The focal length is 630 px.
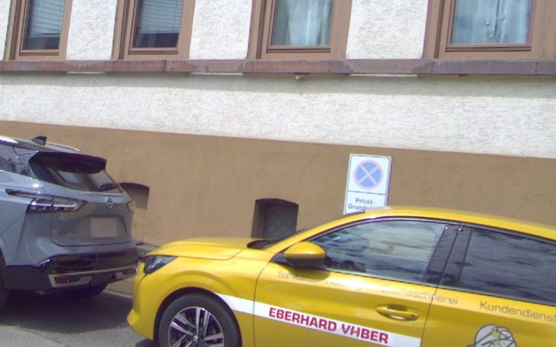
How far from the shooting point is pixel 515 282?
17.3ft

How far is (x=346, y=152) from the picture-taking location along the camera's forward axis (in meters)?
6.70

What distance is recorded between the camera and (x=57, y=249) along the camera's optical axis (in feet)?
16.4

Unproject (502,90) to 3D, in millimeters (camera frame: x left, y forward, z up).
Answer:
(-1993, 6315, 720)

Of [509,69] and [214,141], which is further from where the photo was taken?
[214,141]

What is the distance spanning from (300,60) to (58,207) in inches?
121

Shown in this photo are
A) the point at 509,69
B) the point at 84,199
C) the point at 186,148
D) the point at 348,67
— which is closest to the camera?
the point at 84,199

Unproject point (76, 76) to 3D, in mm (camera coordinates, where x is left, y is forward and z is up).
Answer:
(2600, 7883, 1224)

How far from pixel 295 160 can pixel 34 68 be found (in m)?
3.82

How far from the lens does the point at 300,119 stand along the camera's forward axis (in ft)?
22.6

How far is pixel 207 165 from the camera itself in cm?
716

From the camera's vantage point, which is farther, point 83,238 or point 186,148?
point 186,148

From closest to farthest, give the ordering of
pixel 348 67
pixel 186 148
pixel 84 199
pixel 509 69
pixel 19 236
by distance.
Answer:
pixel 19 236 → pixel 84 199 → pixel 509 69 → pixel 348 67 → pixel 186 148

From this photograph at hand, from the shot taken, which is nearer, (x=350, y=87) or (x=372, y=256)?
(x=372, y=256)

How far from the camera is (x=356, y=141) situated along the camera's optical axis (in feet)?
22.0

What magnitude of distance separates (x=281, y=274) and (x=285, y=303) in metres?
0.19

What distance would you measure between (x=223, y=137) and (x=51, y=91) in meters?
2.61

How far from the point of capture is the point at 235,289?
4.34 m

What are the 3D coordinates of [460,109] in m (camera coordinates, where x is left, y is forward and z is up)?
(-1.66, 6.43, 0.58)

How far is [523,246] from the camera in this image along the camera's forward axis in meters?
4.23

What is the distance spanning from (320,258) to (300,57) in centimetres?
338

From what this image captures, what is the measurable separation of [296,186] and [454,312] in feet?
9.92

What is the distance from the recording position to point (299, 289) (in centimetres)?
423
